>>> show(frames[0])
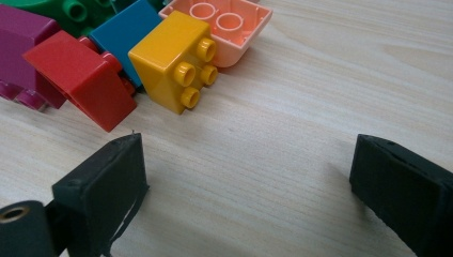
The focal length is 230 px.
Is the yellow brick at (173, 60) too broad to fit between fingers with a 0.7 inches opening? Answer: yep
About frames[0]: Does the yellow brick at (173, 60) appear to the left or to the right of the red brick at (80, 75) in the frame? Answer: right
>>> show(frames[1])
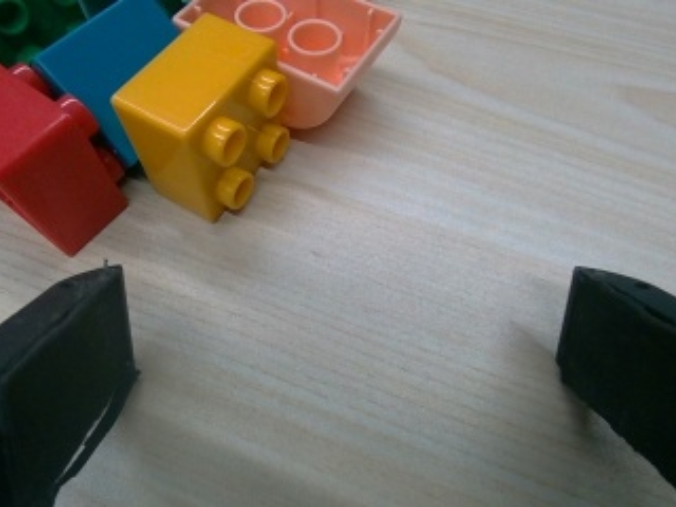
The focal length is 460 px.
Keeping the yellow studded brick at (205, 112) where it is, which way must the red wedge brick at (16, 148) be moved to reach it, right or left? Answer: right
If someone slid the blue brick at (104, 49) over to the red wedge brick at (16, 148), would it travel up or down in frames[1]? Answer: down
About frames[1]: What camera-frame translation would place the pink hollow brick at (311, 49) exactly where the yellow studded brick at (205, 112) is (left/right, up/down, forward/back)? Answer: left 0.8 inches, then down 1.0 inches, then back 1.1 inches
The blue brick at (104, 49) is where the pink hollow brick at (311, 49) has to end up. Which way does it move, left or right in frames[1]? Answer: left
